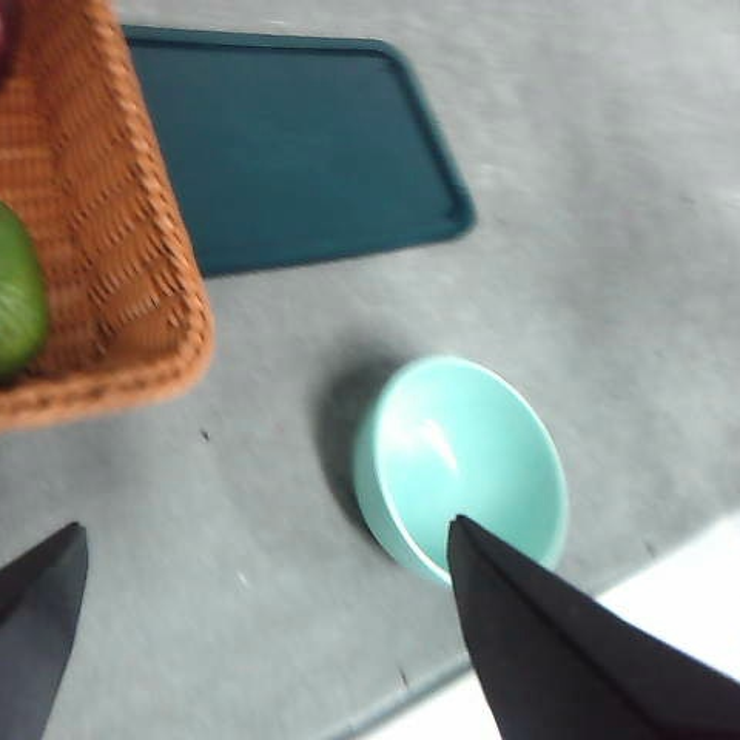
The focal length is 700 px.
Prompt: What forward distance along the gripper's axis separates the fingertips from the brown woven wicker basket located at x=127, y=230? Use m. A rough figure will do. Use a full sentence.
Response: In the pointing direction, the distance still to close between the jaws and the brown woven wicker basket located at x=127, y=230 is 0.23 metres.

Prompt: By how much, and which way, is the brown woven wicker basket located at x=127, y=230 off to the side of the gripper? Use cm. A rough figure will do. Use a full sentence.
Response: The off-center distance of the brown woven wicker basket located at x=127, y=230 from the gripper centerline is 7 centimetres to the left.

